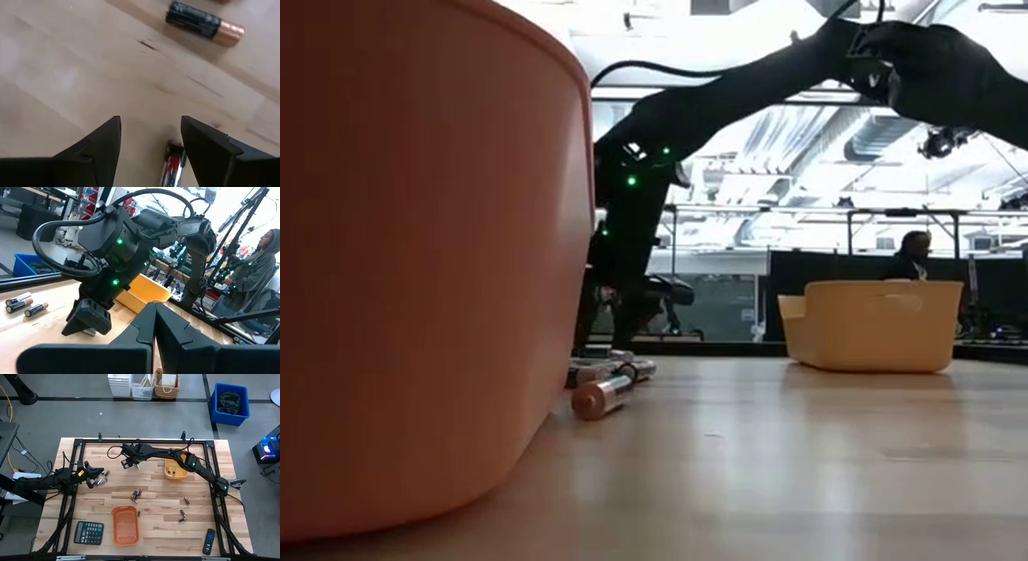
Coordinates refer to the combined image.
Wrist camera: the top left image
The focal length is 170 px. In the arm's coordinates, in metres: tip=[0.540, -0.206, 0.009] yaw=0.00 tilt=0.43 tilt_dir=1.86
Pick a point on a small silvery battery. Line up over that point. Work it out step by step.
Small silvery battery: pixel (172, 165)
Going straight down, the gripper lands at: (154, 120)
Error right in the image: about 0.013 m
Error up in the image: about -0.031 m
Image right, in the arm's axes = (cos(yaw), sin(yaw)) = (cos(0.00), sin(0.00)) = (1.000, 0.000)
Image up, in the arm's axes = (-sin(yaw), cos(yaw)) = (0.000, 1.000)
Move = error right * image right + error up * image up = 0.013 * (1.000, 0.000) + (-0.031) * (0.000, 1.000) = (0.013, -0.031) m
New position = tip + move = (0.540, -0.206) + (0.013, -0.031) = (0.553, -0.237) m
Length of the move = sqrt(0.013^2 + (-0.031)^2) = 0.034 m
Lined up before moving (within 0.02 m)? 0.034 >= 0.02, so no
